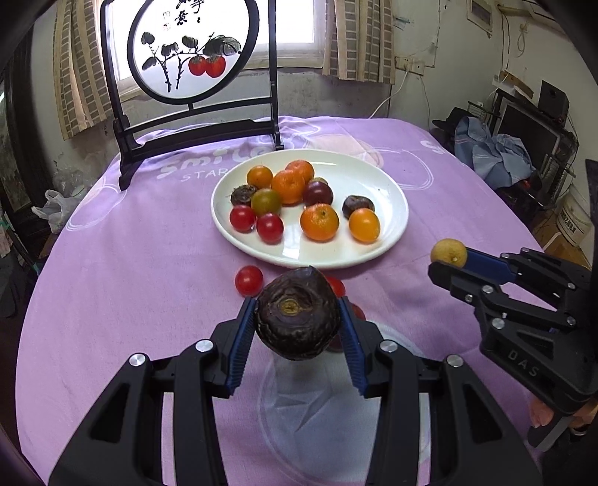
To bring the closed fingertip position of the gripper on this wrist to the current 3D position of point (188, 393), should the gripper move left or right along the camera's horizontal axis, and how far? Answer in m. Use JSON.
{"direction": "left", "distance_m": 0.031}

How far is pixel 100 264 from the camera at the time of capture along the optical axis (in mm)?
235

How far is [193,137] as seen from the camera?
0.416 m

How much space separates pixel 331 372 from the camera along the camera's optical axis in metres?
0.171

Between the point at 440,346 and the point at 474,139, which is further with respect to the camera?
the point at 474,139

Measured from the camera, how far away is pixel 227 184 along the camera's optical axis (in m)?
0.309

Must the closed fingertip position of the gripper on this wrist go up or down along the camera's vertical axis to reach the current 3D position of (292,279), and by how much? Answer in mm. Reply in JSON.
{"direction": "up", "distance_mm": 18}

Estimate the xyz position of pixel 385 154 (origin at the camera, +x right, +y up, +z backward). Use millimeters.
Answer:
(184, 188, -419)

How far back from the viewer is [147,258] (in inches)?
9.75

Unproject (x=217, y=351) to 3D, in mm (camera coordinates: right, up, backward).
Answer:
(-29, -39, -74)

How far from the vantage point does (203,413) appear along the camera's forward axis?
0.045 metres

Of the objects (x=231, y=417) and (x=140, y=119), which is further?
(x=140, y=119)

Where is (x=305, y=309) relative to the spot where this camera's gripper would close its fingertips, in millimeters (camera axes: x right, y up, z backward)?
(5, 5, 26)

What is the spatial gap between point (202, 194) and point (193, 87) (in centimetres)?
23.1

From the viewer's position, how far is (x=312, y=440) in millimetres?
130

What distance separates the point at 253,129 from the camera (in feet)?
1.412

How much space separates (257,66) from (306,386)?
3.655 ft

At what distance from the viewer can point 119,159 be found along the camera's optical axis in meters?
0.464

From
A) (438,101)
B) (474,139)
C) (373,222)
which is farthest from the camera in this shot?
(438,101)

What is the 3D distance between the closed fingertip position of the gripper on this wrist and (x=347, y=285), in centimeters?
11.2

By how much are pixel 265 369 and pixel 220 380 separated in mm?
127

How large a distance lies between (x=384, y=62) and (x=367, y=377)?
1087 millimetres

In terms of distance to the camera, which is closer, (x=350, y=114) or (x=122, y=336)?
(x=122, y=336)

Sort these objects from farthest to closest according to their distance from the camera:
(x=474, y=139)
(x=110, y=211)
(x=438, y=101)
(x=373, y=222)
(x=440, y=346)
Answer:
(x=438, y=101) → (x=474, y=139) → (x=110, y=211) → (x=373, y=222) → (x=440, y=346)

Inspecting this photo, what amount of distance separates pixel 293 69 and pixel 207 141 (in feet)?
2.347

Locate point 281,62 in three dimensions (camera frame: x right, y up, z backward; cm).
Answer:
(-6.2, 81.5, -78.1)

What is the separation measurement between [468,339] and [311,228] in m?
0.213
